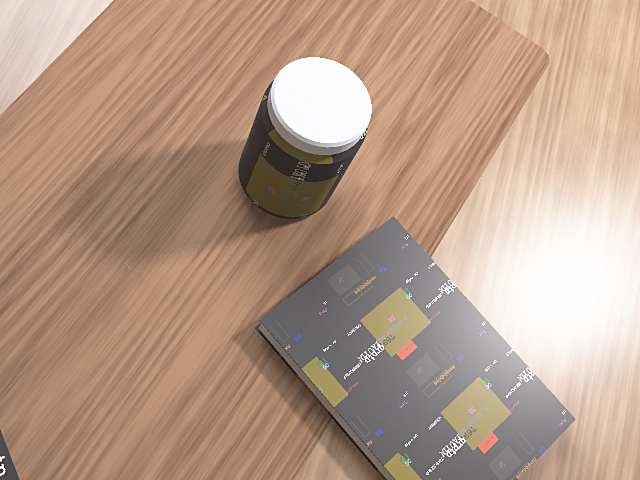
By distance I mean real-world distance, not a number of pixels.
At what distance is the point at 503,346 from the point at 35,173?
36.4cm

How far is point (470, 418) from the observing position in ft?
2.24

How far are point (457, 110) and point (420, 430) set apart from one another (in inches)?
11.15

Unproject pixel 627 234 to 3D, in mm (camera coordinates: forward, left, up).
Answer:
(803, -257, 5)

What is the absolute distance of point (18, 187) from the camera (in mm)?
685

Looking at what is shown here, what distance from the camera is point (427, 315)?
70.6 cm

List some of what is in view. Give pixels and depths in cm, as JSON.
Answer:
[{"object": "jar", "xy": [304, 137], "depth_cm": 62.5}]

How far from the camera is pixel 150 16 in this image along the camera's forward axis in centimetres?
77.0

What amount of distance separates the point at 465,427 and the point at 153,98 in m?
0.34

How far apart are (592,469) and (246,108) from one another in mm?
380

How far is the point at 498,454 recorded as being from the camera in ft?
2.22

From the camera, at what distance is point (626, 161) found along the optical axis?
2.735 ft

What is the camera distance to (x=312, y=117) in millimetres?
633

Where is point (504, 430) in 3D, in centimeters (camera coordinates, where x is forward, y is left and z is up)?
(68.5, -13.2, -13.6)

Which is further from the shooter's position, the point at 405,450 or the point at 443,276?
the point at 443,276

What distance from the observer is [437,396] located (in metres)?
0.68

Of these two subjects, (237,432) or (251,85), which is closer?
(237,432)

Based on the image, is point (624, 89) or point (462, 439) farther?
point (624, 89)
